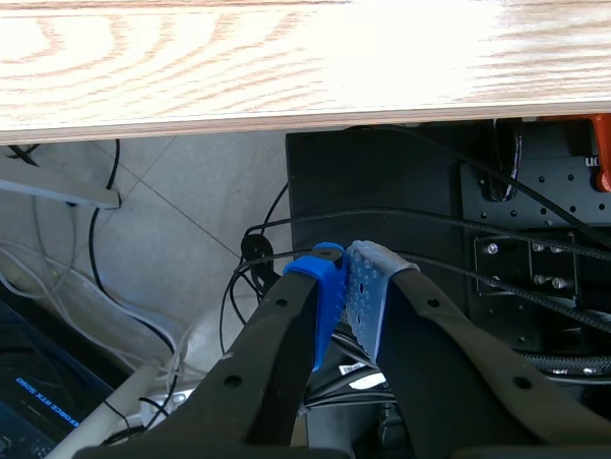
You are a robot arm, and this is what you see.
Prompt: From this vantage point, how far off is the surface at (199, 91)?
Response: ~13.5cm

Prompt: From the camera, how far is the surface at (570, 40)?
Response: ~14.5cm

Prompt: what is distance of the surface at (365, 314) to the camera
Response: ~11.5cm

